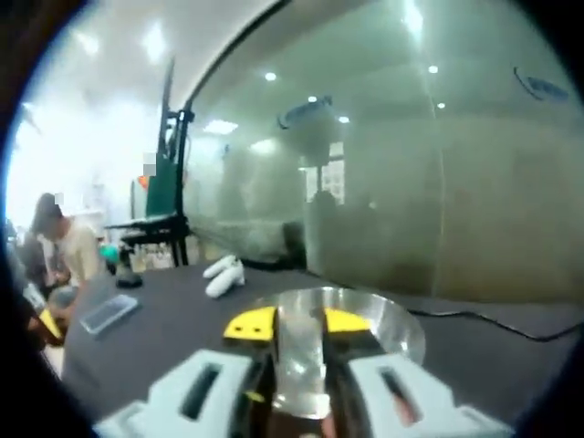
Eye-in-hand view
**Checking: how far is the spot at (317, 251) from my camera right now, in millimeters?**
597 millimeters

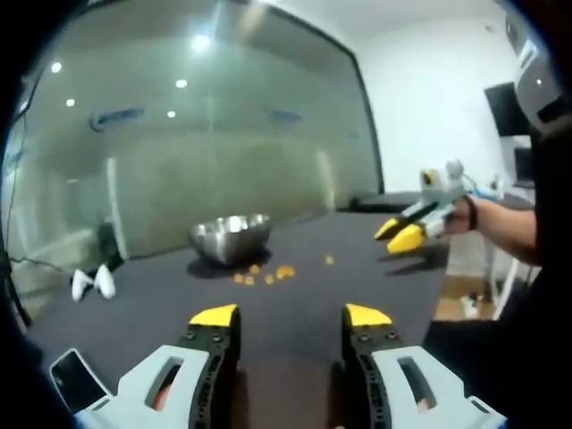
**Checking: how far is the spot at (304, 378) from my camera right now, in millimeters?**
114 millimeters

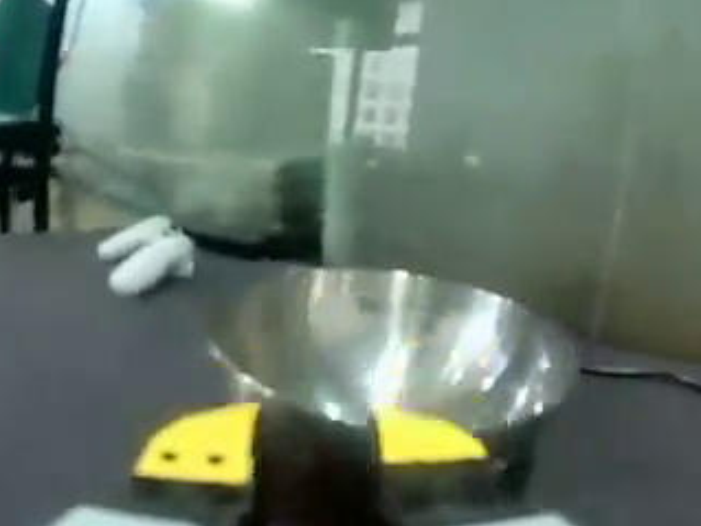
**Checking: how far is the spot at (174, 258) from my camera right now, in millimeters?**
500 millimeters

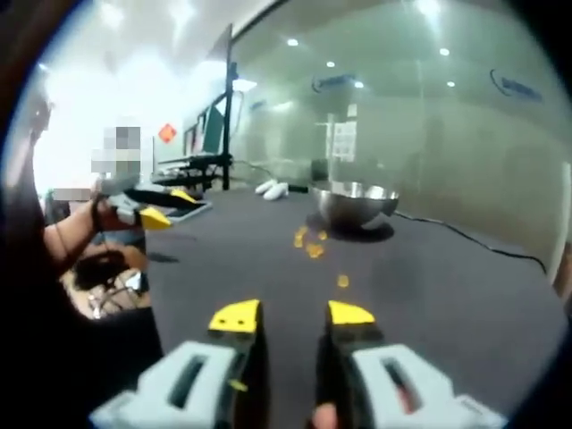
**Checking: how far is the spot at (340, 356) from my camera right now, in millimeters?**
57 millimeters

